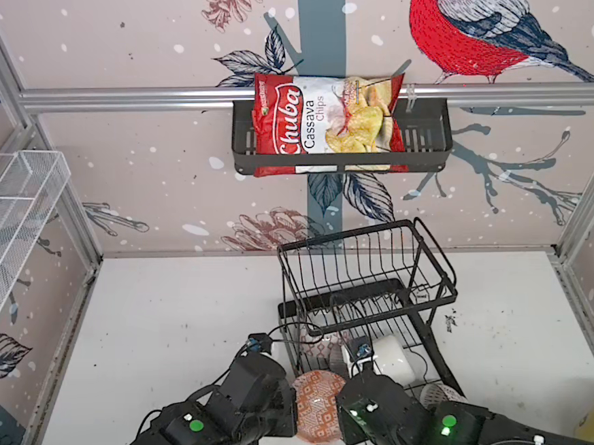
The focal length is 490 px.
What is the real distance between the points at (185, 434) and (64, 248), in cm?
78.9
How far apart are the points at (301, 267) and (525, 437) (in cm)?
49.0
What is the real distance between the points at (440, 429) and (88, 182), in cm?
93.1
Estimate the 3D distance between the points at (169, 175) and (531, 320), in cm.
87.0
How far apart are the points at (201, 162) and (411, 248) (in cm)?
49.8
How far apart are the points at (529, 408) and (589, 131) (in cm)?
58.5
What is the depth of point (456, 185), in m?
1.146
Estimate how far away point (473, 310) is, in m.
1.113
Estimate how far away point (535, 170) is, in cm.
110.9
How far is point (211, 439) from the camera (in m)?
0.548
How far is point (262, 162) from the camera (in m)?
0.922
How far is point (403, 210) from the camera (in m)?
1.196
